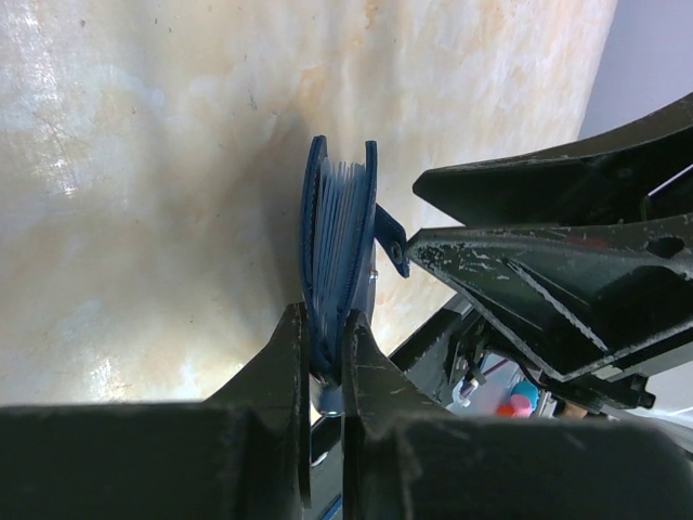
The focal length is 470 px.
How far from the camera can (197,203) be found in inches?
5.67

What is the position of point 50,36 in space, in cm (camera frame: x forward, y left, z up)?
(9.6, 6.3, 4.8)

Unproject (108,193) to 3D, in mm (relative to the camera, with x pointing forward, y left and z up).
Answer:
(119, 62, 17)

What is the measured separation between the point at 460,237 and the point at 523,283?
0.097 feet

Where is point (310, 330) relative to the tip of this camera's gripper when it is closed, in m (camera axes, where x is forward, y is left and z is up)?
(-0.019, 0.004, 0.000)

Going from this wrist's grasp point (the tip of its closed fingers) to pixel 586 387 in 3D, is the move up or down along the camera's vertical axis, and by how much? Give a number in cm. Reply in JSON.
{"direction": "down", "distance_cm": 9.3}

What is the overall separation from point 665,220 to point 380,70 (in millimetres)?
122

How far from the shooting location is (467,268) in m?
0.173

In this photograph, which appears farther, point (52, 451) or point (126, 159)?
point (126, 159)

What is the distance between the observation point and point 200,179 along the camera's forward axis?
14.2 cm

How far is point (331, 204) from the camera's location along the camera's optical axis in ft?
0.465

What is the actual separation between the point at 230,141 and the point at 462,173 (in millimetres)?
96

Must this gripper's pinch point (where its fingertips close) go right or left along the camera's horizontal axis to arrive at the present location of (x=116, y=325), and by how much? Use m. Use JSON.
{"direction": "left", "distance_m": 0.061}

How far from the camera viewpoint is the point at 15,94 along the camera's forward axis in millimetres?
94

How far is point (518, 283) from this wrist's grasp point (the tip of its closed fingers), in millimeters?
73

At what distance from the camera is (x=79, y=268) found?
119 mm

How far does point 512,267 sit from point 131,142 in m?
0.128

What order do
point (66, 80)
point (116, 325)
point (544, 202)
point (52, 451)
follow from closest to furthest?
point (52, 451) < point (66, 80) < point (116, 325) < point (544, 202)

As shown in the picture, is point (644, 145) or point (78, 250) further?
point (644, 145)

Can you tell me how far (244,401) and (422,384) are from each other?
0.341 meters

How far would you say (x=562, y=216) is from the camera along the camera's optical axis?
19.8cm

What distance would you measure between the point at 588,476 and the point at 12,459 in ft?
0.126

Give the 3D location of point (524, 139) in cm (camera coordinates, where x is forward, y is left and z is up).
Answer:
(42.0, -15.7, 10.7)

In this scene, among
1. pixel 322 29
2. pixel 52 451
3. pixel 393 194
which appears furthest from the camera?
pixel 393 194

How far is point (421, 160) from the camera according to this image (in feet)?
0.867

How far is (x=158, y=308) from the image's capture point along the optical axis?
5.70 inches

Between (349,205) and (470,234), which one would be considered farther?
(470,234)
